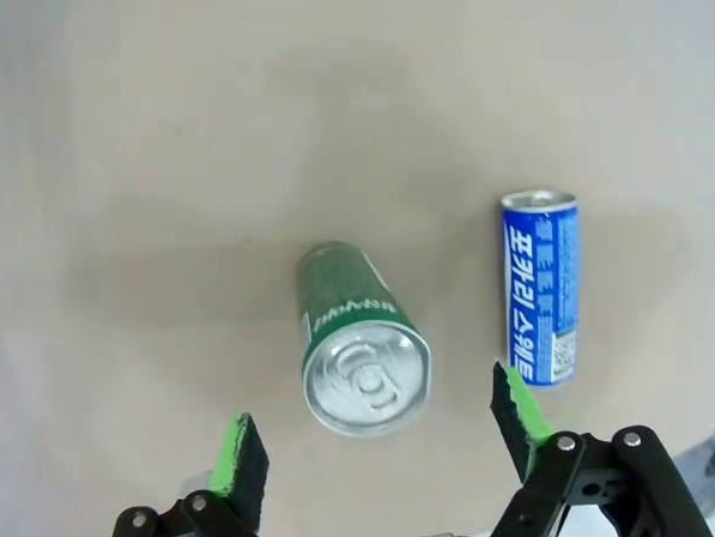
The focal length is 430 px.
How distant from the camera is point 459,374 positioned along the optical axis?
331 mm

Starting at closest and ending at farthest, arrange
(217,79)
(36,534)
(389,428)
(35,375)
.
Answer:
1. (389,428)
2. (217,79)
3. (35,375)
4. (36,534)

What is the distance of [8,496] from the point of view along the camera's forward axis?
30.4 centimetres

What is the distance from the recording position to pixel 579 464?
0.091 m

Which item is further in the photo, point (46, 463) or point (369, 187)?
point (46, 463)

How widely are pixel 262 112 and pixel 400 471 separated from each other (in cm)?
30.9

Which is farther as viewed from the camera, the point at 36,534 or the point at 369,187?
the point at 36,534

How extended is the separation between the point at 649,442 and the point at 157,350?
0.294 m

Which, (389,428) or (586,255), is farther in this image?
(586,255)

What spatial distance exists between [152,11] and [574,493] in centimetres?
30.8

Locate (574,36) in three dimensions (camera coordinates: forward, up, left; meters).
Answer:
(0.262, 0.172, -0.161)

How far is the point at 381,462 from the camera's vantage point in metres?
0.347

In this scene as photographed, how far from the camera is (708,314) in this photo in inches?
14.67

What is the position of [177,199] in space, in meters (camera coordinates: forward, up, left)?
(0.255, 0.044, 0.113)

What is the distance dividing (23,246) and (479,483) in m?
0.443

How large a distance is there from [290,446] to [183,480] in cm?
10.3

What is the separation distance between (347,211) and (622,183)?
226 mm

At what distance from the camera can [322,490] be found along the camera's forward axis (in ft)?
1.142

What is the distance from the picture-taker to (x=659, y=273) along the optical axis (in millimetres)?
339

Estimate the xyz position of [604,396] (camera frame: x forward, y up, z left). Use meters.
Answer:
(0.372, -0.126, -0.247)

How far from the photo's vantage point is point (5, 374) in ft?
0.877

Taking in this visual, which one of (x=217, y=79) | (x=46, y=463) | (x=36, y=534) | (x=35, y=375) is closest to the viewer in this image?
(x=217, y=79)

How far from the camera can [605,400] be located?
0.375 m
